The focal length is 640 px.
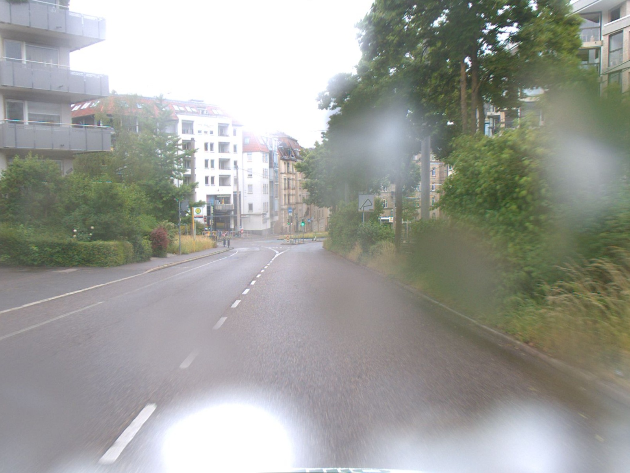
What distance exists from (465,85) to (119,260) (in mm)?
18528

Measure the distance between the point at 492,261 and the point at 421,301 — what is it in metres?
3.22

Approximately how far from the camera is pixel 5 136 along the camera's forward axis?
30.4 metres

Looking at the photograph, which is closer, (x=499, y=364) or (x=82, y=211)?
(x=499, y=364)

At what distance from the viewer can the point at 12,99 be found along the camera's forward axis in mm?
31791

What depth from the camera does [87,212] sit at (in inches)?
1154

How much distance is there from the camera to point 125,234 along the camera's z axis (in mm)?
30115

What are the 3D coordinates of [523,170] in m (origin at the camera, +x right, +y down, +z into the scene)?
(3.15, -0.96, 9.68)

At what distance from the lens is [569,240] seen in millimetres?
7678

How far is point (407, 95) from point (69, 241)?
1801 centimetres

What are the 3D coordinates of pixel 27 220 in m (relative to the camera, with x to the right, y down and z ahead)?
(-13.01, -0.67, 28.65)

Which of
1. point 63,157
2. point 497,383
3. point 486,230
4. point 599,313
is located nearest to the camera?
point 497,383

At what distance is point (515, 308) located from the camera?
936cm

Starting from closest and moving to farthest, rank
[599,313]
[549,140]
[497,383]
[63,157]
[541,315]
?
[497,383], [599,313], [541,315], [549,140], [63,157]

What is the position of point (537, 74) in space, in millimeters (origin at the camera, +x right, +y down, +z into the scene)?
(4643, -3220, 13328)

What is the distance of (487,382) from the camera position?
672 cm

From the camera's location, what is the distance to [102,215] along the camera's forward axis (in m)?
28.8

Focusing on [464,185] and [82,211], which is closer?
[464,185]

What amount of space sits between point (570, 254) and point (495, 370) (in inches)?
74.2

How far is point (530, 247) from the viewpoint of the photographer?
925 centimetres

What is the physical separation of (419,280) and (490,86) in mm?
4980

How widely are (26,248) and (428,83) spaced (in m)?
19.4

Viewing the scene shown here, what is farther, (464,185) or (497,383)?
(464,185)
